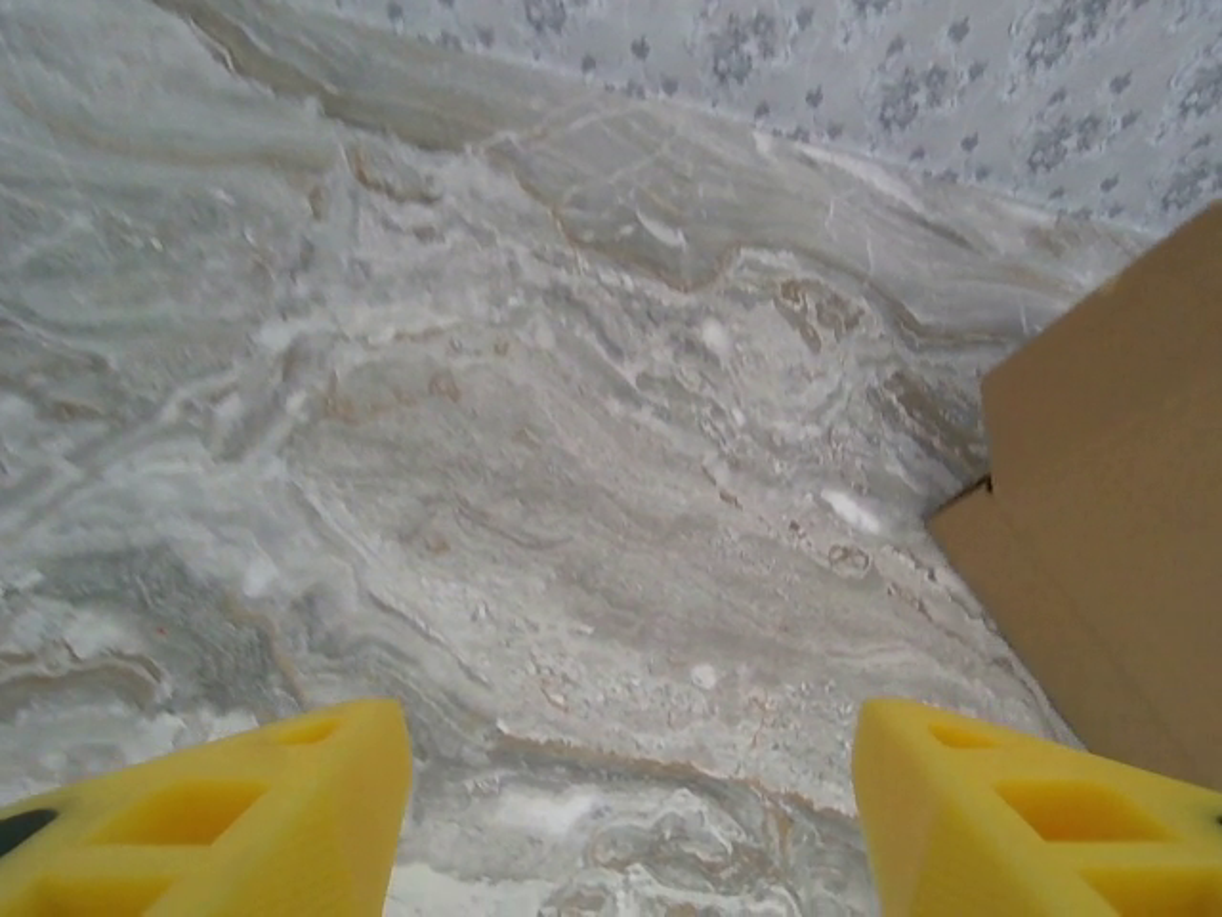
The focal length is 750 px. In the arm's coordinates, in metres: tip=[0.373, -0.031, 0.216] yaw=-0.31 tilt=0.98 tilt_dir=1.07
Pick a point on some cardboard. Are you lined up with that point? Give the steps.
Cardboard: pixel (1083, 543)
Where the gripper would land if lowered straight down: (475, 825)
Error right in the image ≈ 0.218 m
Error up in the image ≈ 0.099 m
Image right, in the arm's axes = (cos(yaw), sin(yaw)) = (cos(-0.31), sin(-0.31)) = (0.952, -0.305)
Image up, in the arm's axes = (-sin(yaw), cos(yaw)) = (0.305, 0.952)
Move = error right × image right + error up × image up = 0.218 × (0.952, -0.305) + 0.099 × (0.305, 0.952) = (0.238, 0.028) m
New position = tip + move = (0.373, -0.031) + (0.238, 0.028) = (0.611, -0.003) m
Length of the move = √(0.238² + 0.028²) = 0.240 m
Lined up (within 0.02 m)? 0.240 ≥ 0.02, so no
